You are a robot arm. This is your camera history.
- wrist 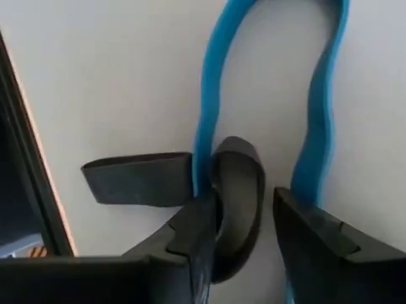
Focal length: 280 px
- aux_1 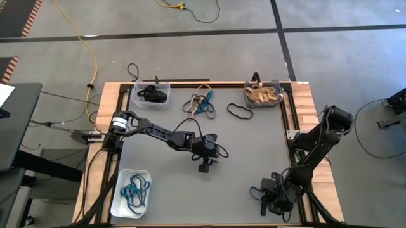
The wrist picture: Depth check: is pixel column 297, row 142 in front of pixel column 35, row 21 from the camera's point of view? yes
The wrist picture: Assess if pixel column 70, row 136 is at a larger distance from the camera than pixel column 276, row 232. yes
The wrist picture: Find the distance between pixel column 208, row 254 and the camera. 9.2 cm
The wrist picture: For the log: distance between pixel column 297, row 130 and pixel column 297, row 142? 0.4 cm
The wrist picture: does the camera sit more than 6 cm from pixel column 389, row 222 yes
